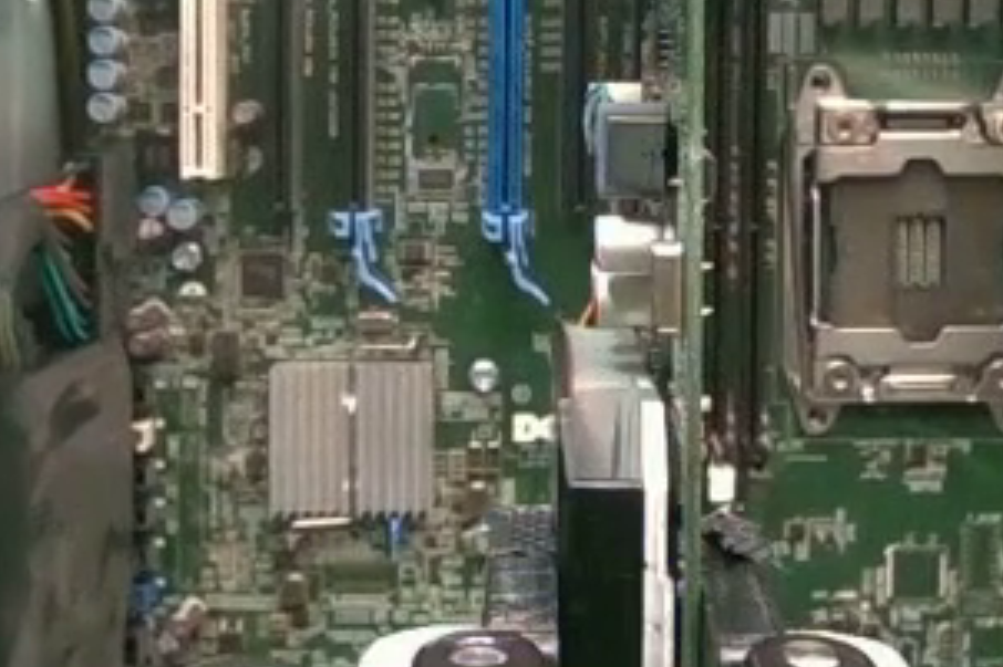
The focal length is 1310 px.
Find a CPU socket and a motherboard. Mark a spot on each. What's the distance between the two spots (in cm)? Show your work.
CPU socket: pixel (911, 190), depth ~ 36.3 cm
Motherboard: pixel (821, 81), depth ~ 36.4 cm
Offset across the image ~ 3.9 cm
Depth offset = 36.4 - 36.3 = 0.1 cm
Distance = sqrt(offset across the image**2 + depth offset**2) = sqrt(3.9**2 + 0.1**2) = 3.9 cm
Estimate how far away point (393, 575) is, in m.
0.363
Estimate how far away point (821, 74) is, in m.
0.364
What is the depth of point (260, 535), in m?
0.362
